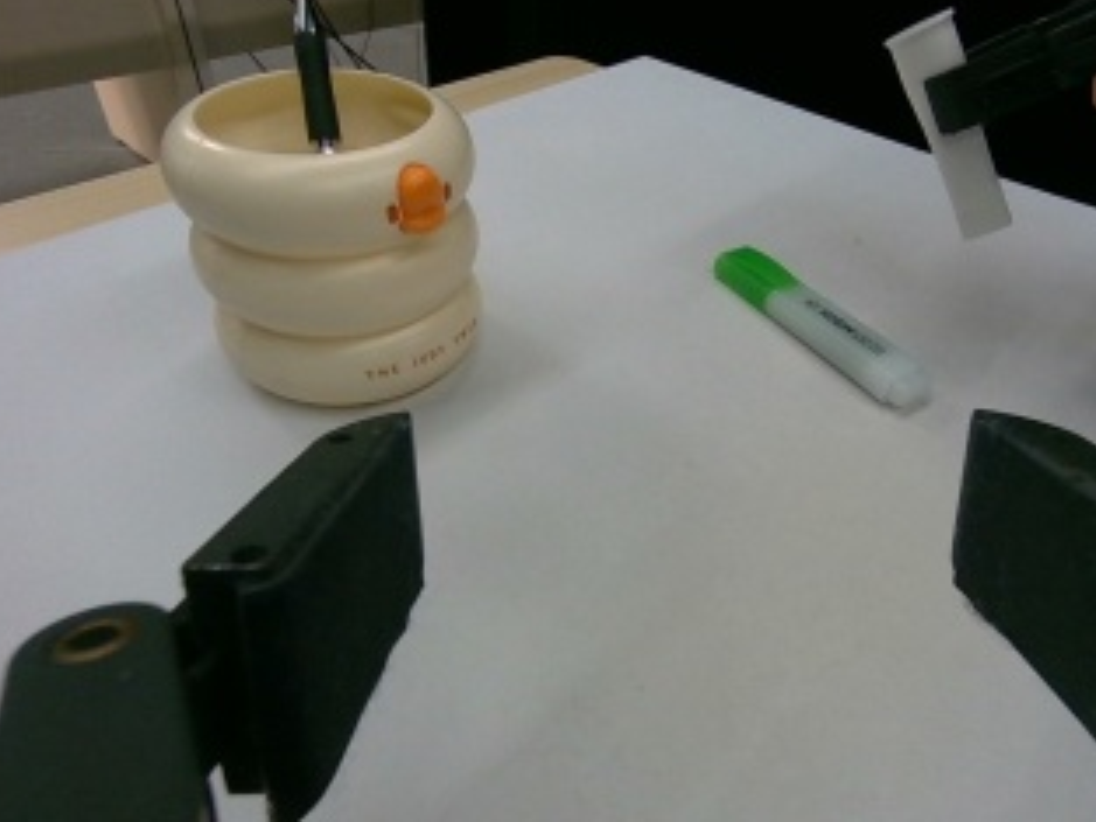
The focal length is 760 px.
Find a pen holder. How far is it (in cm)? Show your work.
Position in the image: (334, 236)
Endpoints: (189, 247), (475, 226)
Size in the image = sqrt((475 - 189)^2 + (247 - 226)^2) = 287 px
Actual size: about 9.8 cm
Depth = focal length * actual size / size in the image = 760 * 9.8 / 287 = 26.0 cm
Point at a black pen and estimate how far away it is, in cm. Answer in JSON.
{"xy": [323, 131], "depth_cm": 27.6}
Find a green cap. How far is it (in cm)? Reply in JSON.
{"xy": [747, 271], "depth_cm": 36.8}
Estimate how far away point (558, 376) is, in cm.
31.8
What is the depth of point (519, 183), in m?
0.450
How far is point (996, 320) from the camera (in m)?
0.378
